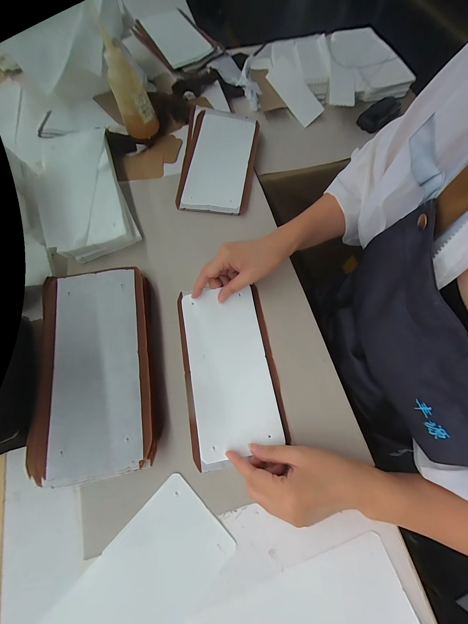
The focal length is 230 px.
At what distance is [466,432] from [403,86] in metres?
0.765

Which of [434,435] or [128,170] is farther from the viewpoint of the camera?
[128,170]

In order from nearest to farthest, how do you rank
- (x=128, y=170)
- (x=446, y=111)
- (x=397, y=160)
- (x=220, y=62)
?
1. (x=446, y=111)
2. (x=397, y=160)
3. (x=128, y=170)
4. (x=220, y=62)

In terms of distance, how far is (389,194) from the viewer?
9.49 inches

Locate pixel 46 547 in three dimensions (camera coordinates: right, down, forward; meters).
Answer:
(-0.219, 0.275, 0.269)

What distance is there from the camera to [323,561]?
0.870 feet

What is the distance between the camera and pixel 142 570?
265mm

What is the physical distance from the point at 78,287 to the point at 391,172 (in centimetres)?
41.0

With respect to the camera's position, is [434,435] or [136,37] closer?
[434,435]

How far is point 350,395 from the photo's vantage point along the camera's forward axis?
373 mm

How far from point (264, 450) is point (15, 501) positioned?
1.027 feet

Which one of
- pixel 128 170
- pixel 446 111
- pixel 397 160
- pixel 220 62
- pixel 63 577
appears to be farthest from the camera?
pixel 220 62

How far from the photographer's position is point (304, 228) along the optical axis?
12.52 inches

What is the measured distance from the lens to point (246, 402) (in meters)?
0.327

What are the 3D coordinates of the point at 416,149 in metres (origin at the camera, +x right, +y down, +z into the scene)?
(0.165, -0.147, 0.208)

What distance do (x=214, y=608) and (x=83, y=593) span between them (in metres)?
0.146

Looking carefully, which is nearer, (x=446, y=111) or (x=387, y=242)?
(x=446, y=111)

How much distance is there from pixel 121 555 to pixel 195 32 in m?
1.037

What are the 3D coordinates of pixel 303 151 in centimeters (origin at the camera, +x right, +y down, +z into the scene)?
(17.8, -40.8, 58.6)

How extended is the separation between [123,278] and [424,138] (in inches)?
14.59

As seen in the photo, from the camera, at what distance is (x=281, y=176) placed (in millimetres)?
481

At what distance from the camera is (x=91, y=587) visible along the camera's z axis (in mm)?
259

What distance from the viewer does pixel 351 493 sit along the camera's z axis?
9.44 inches
